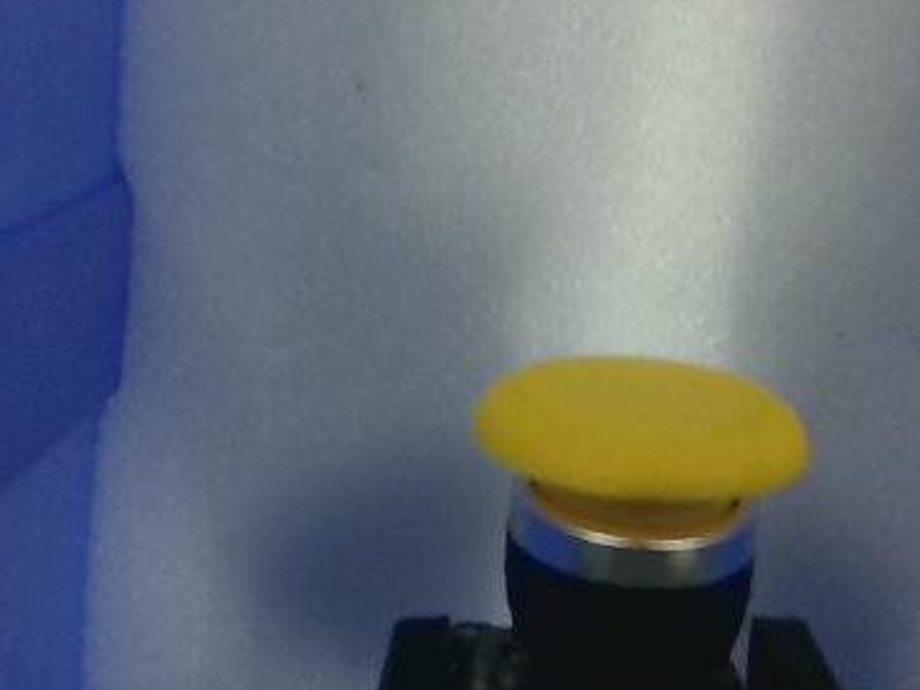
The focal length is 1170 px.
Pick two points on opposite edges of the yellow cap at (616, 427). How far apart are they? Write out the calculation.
Real span ≈ 5.0 cm
Opposite edges: (474, 422), (804, 434)
Span in the image = √((804 - 474)² + (434 - 422)²) = 330 px
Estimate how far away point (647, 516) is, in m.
0.141
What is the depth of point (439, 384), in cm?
18.1
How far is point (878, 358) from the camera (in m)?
0.181
